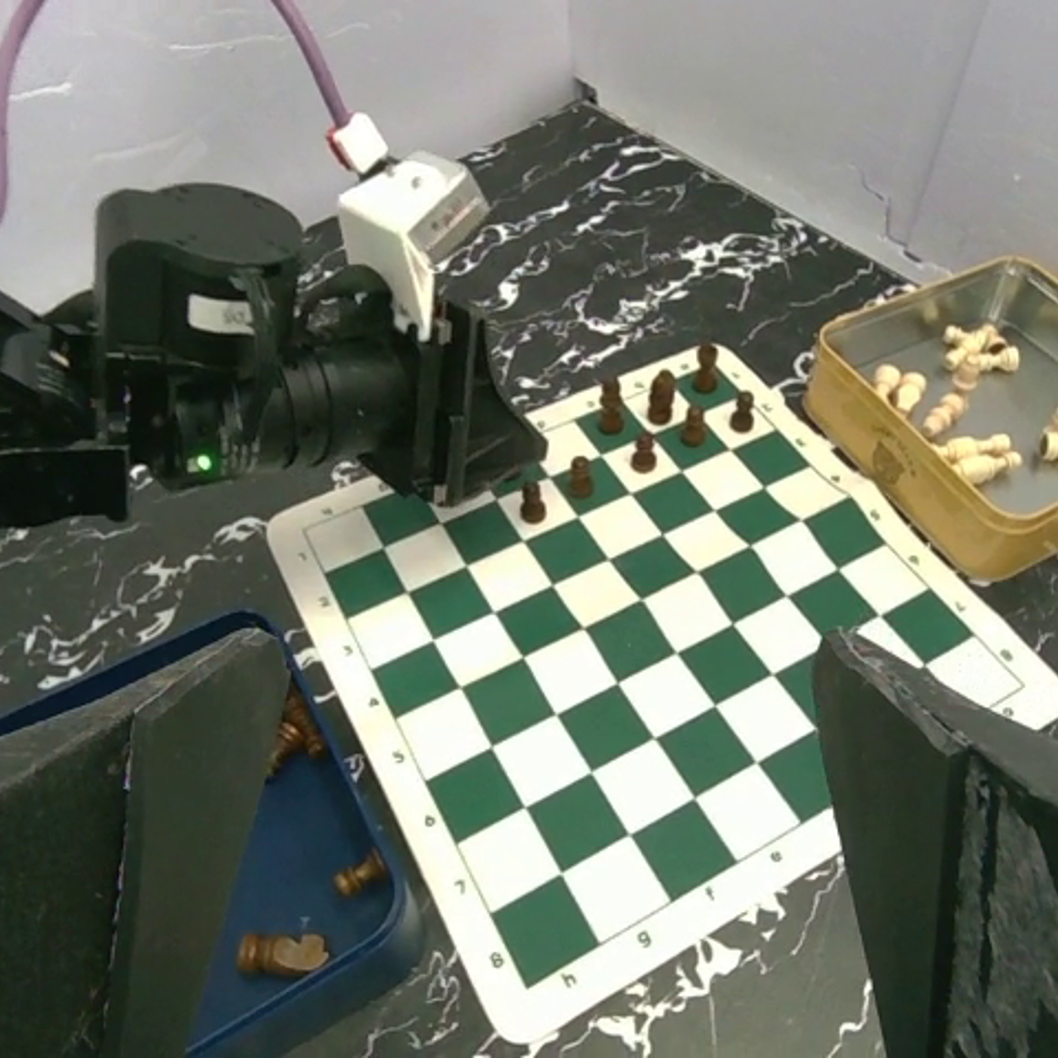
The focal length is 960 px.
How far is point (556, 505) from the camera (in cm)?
58.2
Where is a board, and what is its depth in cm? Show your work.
Position in the image: (567, 655)
Edge pixels: (386, 793), (875, 490)
Apparent size = √((875 − 386)² + (793 − 490)²) = 575 px
Real size ≈ 33.5 cm
Distance = focal length × real size ÷ apparent size = 960 × 33.5 ÷ 575 = 55.9 cm
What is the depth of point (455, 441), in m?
0.457
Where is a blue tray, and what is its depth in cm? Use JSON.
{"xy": [263, 1015], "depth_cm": 36.0}
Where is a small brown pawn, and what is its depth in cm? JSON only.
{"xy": [360, 876], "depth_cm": 41.7}
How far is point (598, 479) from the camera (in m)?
0.596
